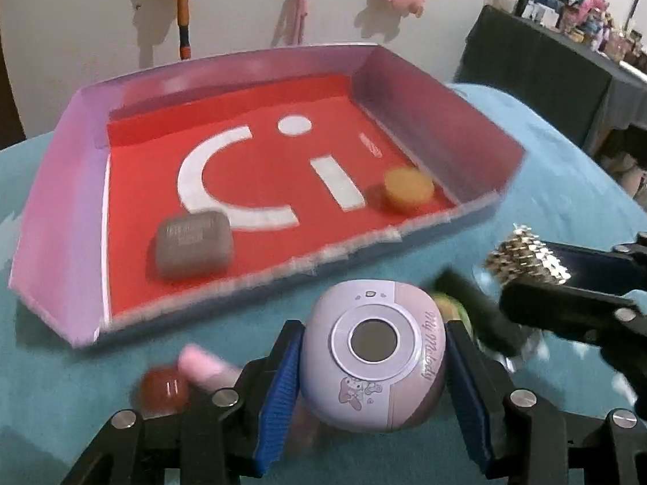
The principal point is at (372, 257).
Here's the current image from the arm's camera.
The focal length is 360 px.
Q1. position of the silver studded cylinder wrt camera, x right, y down, z forward, units m?
A1. (0.061, 0.008, 0.129)

Q2. Identify the orange disc and give its position relative to the camera as x, y, z in m, using the axes x right, y down, z forward.
A2. (0.027, -0.038, 0.257)

